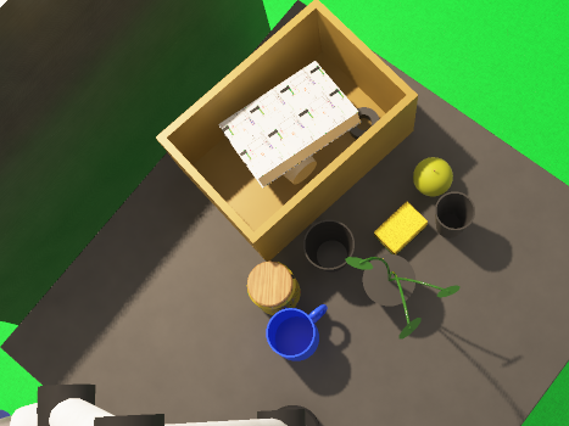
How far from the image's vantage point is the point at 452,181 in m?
1.41

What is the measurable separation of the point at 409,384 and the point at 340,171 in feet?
1.32

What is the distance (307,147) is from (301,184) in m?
0.14

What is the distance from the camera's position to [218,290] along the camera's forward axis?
4.617 ft

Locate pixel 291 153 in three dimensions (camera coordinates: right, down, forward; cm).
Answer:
(1.3, -10.3, 130.3)

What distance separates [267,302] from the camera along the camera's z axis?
127.6cm

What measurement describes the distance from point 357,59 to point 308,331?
0.51 metres

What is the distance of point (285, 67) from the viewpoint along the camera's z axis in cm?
144.0

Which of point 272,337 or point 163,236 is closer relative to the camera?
point 272,337

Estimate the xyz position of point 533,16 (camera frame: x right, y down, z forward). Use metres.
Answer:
(0.788, -0.623, 2.358)

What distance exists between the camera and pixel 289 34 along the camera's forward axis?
1.35 metres

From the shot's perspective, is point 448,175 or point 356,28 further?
point 356,28

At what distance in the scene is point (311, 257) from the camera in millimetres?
1338

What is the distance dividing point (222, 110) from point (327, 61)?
0.26 m

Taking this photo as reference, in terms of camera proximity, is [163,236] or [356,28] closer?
[163,236]

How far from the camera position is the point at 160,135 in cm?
131.6

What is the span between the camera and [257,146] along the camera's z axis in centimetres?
132.8
